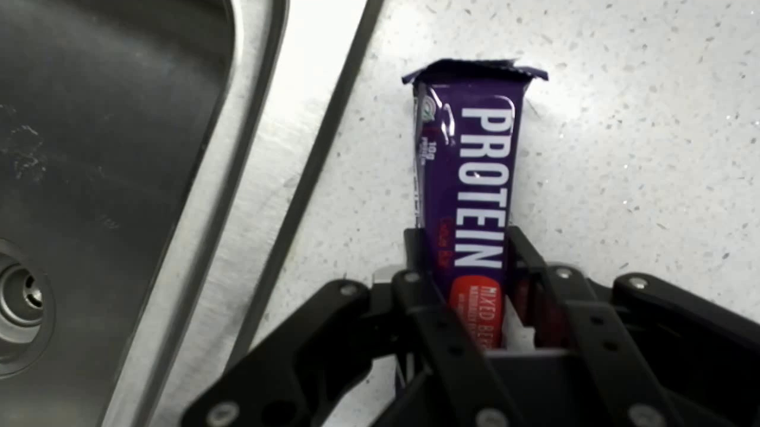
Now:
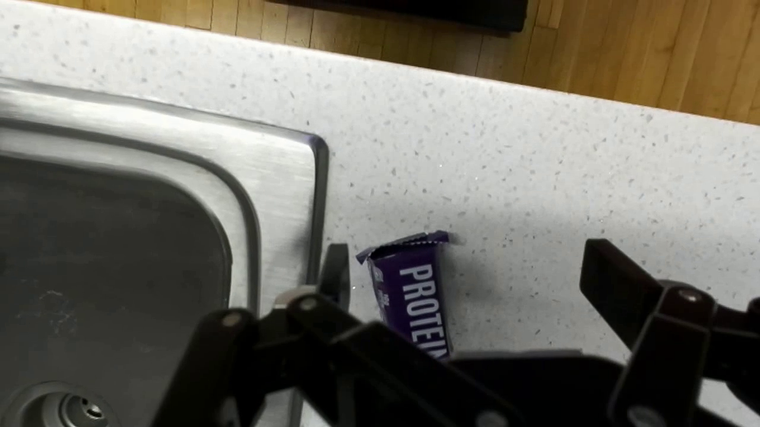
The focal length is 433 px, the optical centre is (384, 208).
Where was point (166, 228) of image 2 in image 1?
[175, 84]
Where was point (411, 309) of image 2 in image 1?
[465, 174]
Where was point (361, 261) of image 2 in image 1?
[408, 100]
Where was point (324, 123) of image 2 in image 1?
out of view
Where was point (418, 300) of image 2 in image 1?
[480, 162]
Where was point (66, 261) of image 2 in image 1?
[54, 96]
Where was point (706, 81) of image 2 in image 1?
out of view
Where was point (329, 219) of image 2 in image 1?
[381, 31]
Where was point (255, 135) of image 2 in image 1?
out of view
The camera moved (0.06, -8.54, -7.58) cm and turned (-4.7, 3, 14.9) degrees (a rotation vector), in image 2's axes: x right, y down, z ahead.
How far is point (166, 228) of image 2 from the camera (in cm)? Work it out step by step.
In image 1: (175, 84)
Lens distortion: small
With the camera's turn undone = (175, 84) rotated by (4.7, -3, -14.9) degrees = (110, 105)
Disparity in y = 105 - 228 = -123 px
Pixels from centre = 105 - 208 = -103 px
Depth = (focal length * move down - pixels from centre * move ahead) / disparity = (433 * (-8.54) - (-103) * (-7.58)) / (-123) = (-3697.82 - 780.74) / (-123) = -4478.56 / (-123) = 36.4 cm
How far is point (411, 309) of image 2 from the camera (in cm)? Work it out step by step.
In image 1: (465, 174)
Lens distortion: small
With the camera's turn undone = (465, 174) rotated by (4.7, -3, -14.9) degrees = (427, 122)
Disparity in y = 122 - 309 = -187 px
Pixels from centre = 122 - 208 = -86 px
Depth = (focal length * move down - pixels from centre * move ahead) / disparity = (433 * (-8.54) - (-86) * (-7.58)) / (-187) = (-3697.82 - 651.88) / (-187) = -4349.7 / (-187) = 23.3 cm
